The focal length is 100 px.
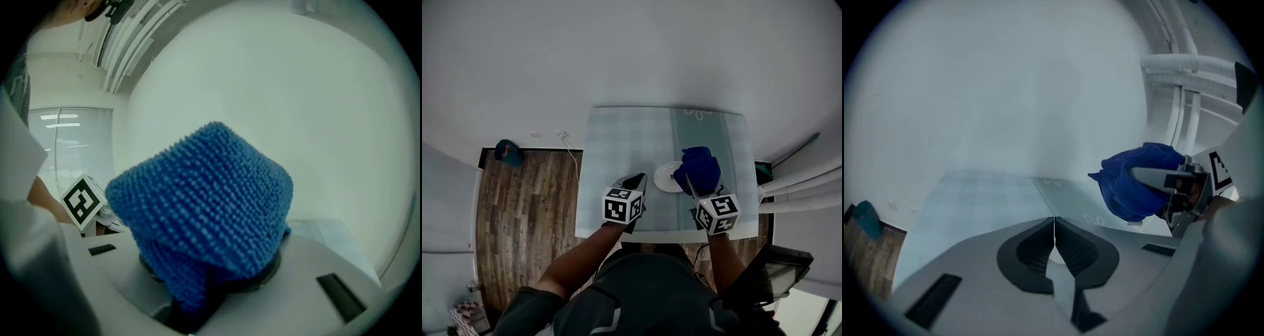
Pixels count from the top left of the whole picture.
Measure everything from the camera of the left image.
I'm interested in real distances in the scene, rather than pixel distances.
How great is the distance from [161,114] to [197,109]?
1.435ft

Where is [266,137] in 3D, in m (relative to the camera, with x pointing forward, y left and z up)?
(0.377, -0.236, 0.125)

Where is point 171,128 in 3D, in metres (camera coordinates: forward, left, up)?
(0.705, 0.301, 0.299)

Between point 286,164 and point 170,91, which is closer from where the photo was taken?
point 286,164

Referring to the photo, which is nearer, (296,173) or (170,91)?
(296,173)

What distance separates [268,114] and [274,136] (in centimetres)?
10.0

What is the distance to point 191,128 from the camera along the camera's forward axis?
0.599 metres

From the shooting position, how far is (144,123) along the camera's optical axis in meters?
0.973

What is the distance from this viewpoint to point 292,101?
0.294m

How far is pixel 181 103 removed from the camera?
0.623 meters

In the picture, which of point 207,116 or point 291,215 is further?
point 207,116

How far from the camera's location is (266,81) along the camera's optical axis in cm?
33.0

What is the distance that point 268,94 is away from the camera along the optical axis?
13.37 inches

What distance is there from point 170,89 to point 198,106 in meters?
0.411

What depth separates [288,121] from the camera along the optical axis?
0.317 metres

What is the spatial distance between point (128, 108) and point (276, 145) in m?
2.310

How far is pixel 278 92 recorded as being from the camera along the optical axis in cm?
31.5
